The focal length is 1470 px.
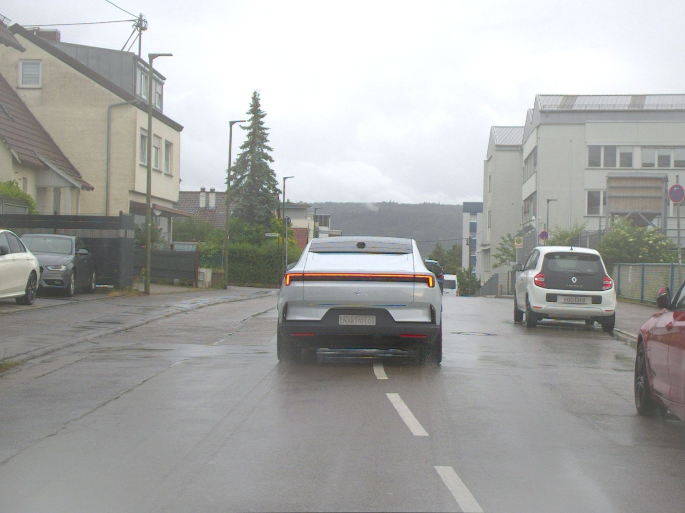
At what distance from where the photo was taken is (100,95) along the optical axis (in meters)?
54.6

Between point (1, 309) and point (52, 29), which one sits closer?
point (1, 309)

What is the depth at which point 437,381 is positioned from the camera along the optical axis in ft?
50.9

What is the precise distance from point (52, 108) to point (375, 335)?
40.4m

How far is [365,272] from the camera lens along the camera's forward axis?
16.4m

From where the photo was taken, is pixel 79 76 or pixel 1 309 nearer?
pixel 1 309

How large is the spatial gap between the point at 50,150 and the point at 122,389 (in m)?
36.3

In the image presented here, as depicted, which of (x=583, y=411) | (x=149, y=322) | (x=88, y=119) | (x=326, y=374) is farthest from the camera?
(x=88, y=119)

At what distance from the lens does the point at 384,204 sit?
16453 millimetres

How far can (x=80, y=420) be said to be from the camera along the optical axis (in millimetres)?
12052

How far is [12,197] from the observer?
43304 millimetres

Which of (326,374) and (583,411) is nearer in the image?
(583,411)

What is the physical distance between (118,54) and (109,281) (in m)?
21.8

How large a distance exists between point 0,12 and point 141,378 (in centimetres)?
2083

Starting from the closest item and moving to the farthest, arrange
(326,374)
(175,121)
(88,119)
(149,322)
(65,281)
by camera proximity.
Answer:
(326,374)
(149,322)
(65,281)
(88,119)
(175,121)

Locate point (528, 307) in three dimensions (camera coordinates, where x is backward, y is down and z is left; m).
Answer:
(-29.57, 1.02, -3.75)

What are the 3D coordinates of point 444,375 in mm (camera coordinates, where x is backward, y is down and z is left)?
(-16112, 1303, -1115)

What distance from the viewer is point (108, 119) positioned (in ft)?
179

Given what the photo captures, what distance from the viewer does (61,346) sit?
758 inches

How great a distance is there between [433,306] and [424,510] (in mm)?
8449

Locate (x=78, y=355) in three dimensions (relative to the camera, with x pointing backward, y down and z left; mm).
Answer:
(-18687, 1246, 3359)

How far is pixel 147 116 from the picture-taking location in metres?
54.5

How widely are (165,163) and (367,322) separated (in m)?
42.4
